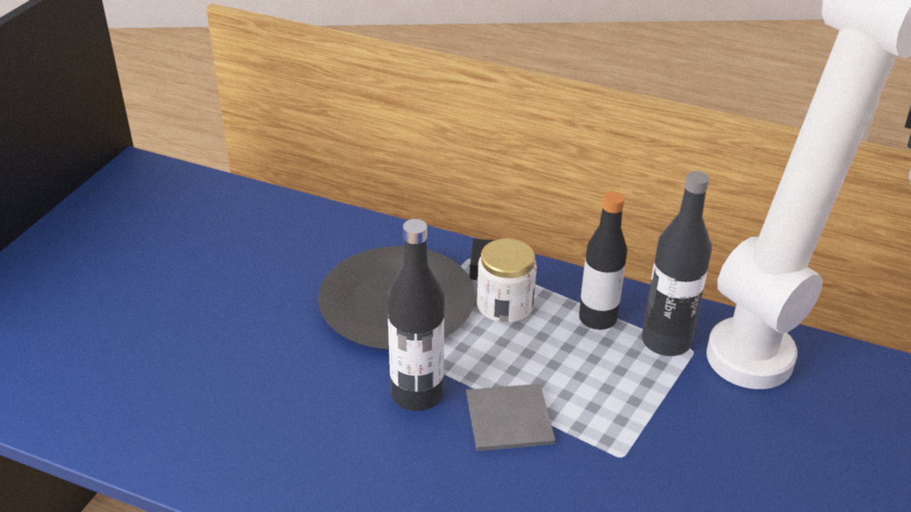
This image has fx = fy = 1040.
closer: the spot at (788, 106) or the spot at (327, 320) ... spot at (327, 320)
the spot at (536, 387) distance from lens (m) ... 1.50
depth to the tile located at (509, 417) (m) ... 1.46
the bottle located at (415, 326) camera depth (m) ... 1.37
